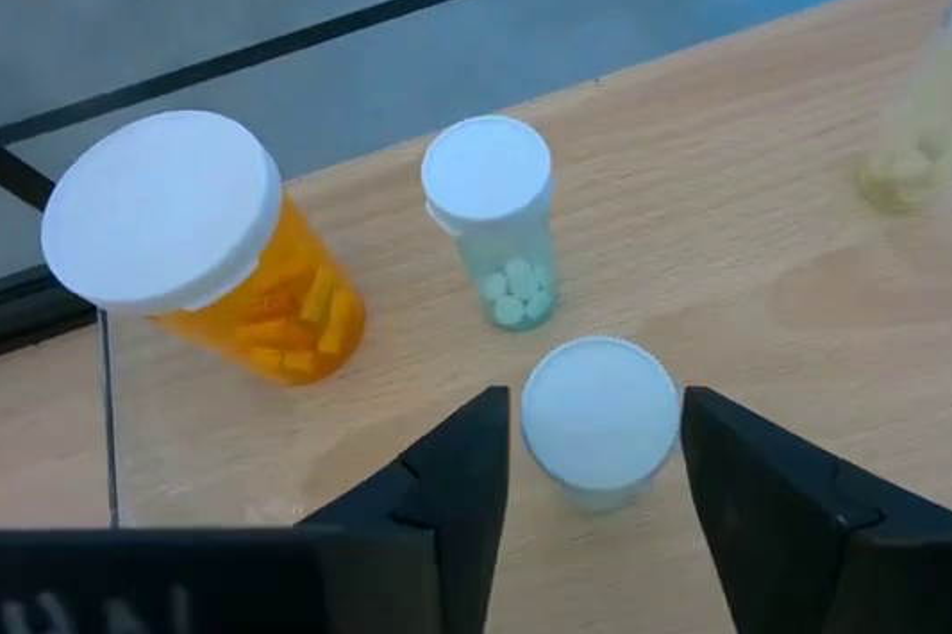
estimated width of the white cap at (165, 204): 45 mm
point-to-point distance the orange white-capped bottle at (181, 241)–the white cap at (165, 204): 10 mm
